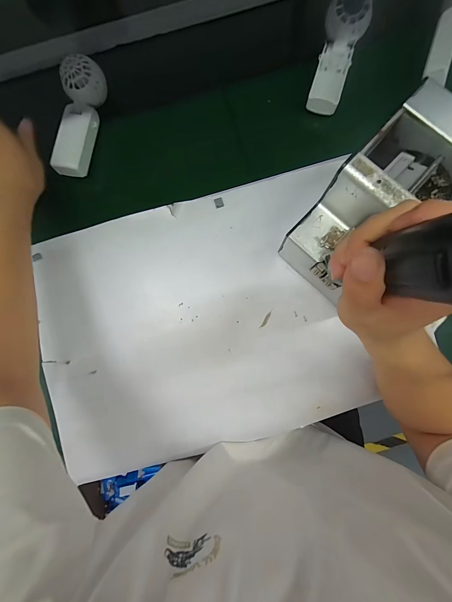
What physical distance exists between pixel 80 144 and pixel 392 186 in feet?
1.349

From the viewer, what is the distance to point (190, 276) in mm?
375

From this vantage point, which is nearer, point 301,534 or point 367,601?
point 367,601

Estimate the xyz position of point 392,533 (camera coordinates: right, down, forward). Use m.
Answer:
(0.135, 0.188, 0.217)

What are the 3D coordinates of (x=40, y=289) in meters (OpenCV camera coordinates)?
(-0.259, -0.015, 0.375)

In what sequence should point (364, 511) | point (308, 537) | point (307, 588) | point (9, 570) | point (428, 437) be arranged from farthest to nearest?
point (428, 437) → point (364, 511) → point (308, 537) → point (307, 588) → point (9, 570)

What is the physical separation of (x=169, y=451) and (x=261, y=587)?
8.27 inches

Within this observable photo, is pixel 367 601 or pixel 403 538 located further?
pixel 403 538

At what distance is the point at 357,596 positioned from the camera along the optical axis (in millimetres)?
168

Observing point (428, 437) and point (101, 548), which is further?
point (428, 437)

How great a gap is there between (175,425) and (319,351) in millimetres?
215

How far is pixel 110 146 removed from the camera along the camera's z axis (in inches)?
16.45

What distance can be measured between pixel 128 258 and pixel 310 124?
0.345 m

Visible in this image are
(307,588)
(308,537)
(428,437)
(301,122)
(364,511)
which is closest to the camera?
(307,588)

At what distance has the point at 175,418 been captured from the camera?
358 mm

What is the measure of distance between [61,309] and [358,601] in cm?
41.0

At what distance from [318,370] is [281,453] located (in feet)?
0.408

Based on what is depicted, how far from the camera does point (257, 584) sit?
17.1cm

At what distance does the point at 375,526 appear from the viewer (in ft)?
0.739

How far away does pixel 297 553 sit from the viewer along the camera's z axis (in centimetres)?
19.4

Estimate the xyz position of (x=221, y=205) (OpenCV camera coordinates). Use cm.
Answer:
(-0.6, -14.1, 39.3)

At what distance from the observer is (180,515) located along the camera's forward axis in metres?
0.236

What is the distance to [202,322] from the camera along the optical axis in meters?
0.370
